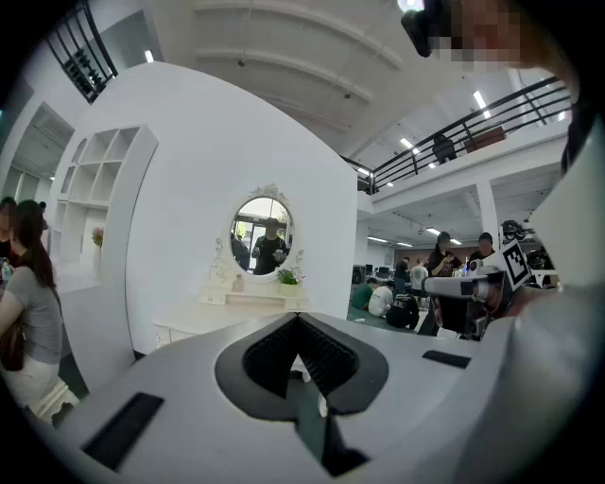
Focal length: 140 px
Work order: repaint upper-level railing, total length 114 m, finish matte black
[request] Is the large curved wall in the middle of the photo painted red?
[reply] No, it's white.
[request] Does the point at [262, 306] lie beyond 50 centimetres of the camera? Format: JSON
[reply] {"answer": true}
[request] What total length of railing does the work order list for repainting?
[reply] The work order lists a total length of 114 m.
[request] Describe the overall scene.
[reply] This is a wide, fisheye view of a busy indoor space with white walls, a high ceiling and an upper level with dark railings. A white dressing table with an ornate mirror stands against a wall in the middle, and a gripper fills the foreground. Several people are sitting or standing around the room.
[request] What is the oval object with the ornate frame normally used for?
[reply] It is a mirror, normally used for looking at your own reflection.
